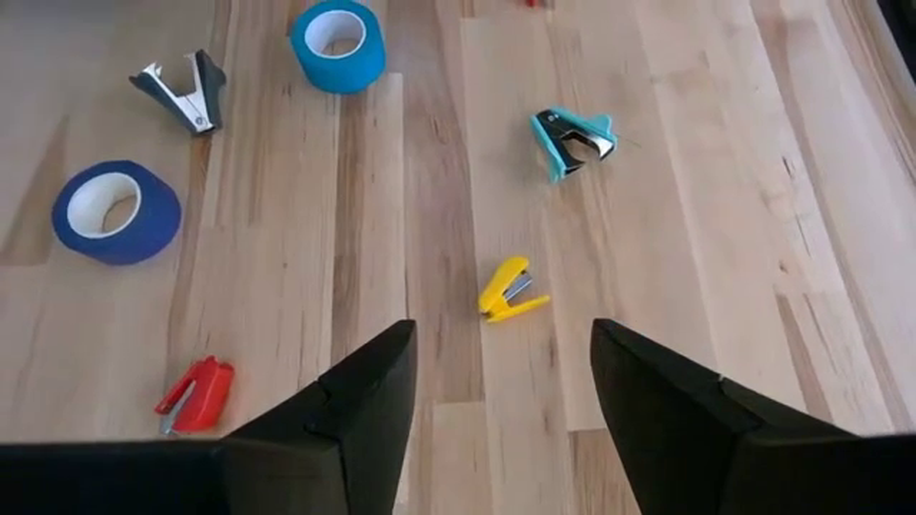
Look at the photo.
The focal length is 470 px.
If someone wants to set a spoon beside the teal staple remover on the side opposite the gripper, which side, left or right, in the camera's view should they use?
Right
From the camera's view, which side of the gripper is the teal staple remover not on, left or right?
Left
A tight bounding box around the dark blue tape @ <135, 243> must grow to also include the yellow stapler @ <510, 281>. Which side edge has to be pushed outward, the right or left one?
Right
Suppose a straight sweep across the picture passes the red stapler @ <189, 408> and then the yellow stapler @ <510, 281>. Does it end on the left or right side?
Right
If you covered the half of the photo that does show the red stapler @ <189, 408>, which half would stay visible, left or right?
Right
